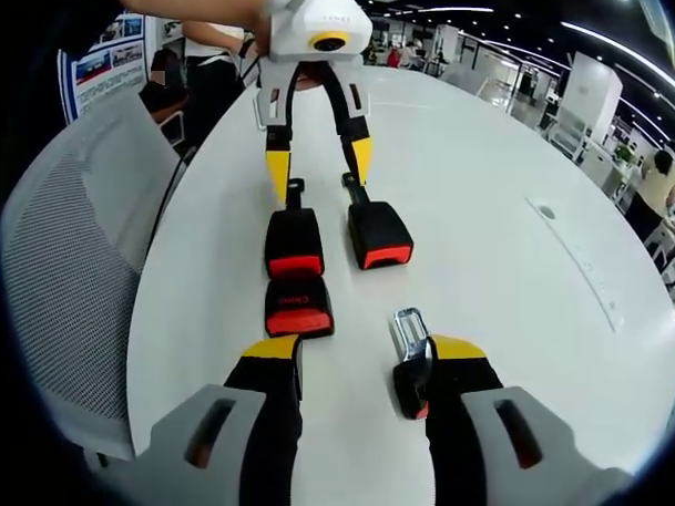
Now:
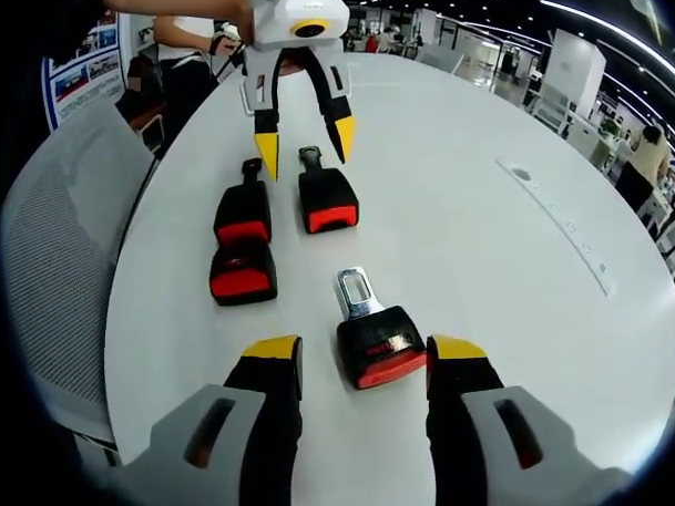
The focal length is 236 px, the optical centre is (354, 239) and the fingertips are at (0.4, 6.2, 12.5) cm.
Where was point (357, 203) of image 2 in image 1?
[412, 243]
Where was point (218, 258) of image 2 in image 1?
[273, 292]
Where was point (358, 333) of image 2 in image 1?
[414, 372]
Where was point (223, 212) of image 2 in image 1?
[273, 240]
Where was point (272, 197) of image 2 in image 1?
[320, 227]
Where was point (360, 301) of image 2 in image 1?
[415, 341]
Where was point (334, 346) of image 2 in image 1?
[389, 383]
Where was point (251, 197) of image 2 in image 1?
[301, 226]
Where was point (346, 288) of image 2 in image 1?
[401, 328]
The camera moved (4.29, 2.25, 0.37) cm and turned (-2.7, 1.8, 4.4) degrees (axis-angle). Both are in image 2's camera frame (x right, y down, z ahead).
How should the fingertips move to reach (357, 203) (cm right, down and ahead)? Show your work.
Same point in image 1: (412, 243)
Lens distortion: small
With the camera's turn undone = (412, 243) rotated by (2.7, -1.8, -4.4) degrees = (404, 228)
Disparity in x = 404 - 357 = 47 px
Pixels from centre = 404 - 354 = 50 px
Depth = (focal length × move right - pixels from centre × move ahead) / disparity = (236 × 4.29 - 50 × 0.37) / 47 = (1012.44 - 18.5) / 47 = 993.94 / 47 = 21.1 cm
Right of the camera = (x - centre x) × depth / focal length = (357 - 354) × 21.1 / 236 = 0.3 cm
Down from the camera = (y - centre y) × depth / focal length = (203 - 239) × 21.1 / 236 = -3.2 cm
Offset = (right, down, depth) - fingertips = (0.3, -3.2, 21.1) - (0.4, 6.2, 12.5) = (-0.1, -9.4, 8.6) cm
Between the fingers? no
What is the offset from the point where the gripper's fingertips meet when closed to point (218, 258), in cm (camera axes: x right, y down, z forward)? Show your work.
Same point in image 1: (273, 292)
Lens distortion: too large to triangulate
Estimated depth ≈ 16.1 cm
Right of the camera ≈ -10.5 cm
Down from the camera ≈ 1.5 cm
Offset = (right, down, depth) - fingertips = (-10.5, 1.5, 16.1) - (0.4, 6.2, 12.5) = (-10.9, -4.7, 3.6) cm
Between the fingers? no
